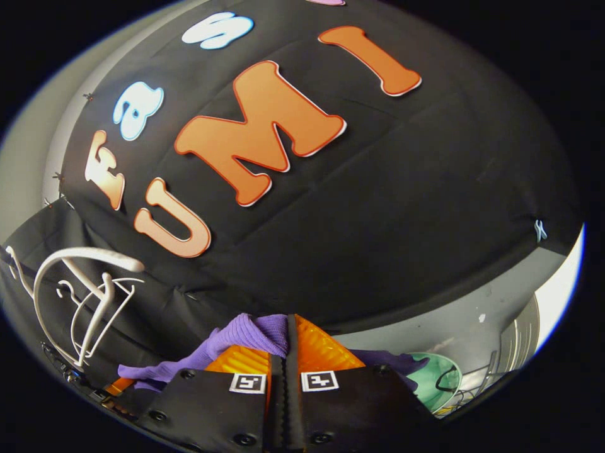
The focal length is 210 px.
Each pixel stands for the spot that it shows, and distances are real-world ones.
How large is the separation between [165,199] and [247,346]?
0.638m

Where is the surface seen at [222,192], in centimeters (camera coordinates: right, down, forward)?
(-22.7, -11.4, 53.7)

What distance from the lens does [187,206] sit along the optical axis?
564mm

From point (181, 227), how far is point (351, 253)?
597mm

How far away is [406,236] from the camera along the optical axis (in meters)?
0.605

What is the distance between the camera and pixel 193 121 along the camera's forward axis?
411 millimetres

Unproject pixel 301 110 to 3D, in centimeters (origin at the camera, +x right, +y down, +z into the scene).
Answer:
(0.7, -31.2, 40.3)

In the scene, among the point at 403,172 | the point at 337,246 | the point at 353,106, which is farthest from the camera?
the point at 337,246

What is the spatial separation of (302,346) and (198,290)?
3.171 feet

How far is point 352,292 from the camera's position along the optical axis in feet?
2.602

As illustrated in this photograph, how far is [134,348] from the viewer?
20.44 inches

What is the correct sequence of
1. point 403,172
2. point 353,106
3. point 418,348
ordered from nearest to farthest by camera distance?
point 353,106 → point 403,172 → point 418,348

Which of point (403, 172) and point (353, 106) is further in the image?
point (403, 172)

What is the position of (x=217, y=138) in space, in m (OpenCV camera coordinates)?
(-0.213, -0.264, 0.444)

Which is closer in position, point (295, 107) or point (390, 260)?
point (295, 107)

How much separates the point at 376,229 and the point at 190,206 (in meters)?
0.594

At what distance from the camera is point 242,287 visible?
31.76 inches

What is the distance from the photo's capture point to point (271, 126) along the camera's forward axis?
16.89 inches

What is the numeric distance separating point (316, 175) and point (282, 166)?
0.092 metres

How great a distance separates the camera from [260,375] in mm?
61

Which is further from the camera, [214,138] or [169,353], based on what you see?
[169,353]

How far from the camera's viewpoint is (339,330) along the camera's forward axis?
3.461 ft

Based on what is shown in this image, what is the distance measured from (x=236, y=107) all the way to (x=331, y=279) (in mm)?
720
